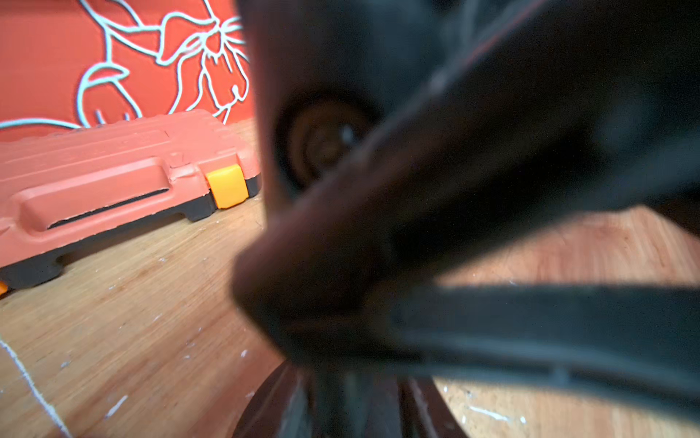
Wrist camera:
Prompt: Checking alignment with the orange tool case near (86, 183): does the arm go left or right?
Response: Left

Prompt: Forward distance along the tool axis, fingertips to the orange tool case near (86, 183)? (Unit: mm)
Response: Approx. 142 millimeters

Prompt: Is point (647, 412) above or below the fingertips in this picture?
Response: Below

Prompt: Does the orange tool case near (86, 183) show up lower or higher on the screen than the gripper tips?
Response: Higher

